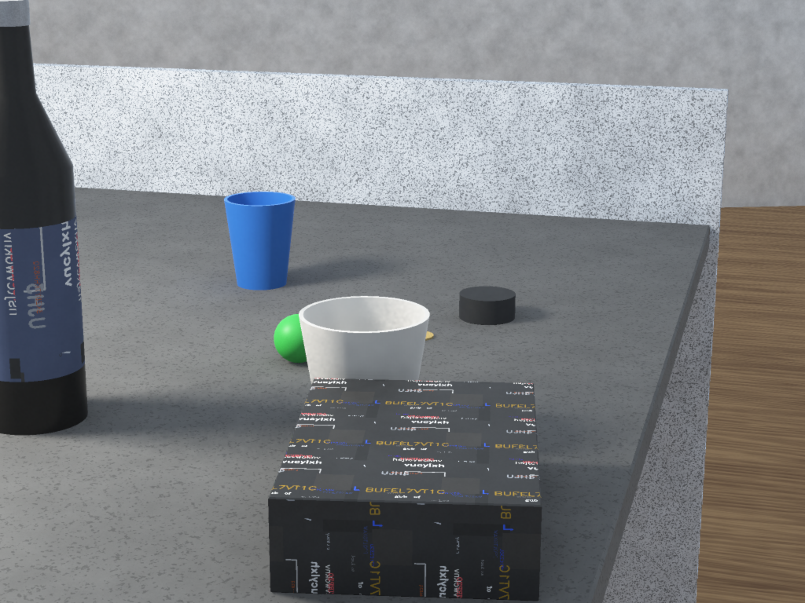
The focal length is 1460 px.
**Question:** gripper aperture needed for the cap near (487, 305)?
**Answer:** 0.05 metres

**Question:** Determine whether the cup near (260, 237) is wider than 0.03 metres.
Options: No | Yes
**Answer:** Yes

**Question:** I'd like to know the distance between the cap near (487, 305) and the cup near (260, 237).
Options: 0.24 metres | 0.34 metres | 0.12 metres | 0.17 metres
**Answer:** 0.24 metres

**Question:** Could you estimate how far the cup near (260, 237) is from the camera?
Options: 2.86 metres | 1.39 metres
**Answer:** 1.39 metres

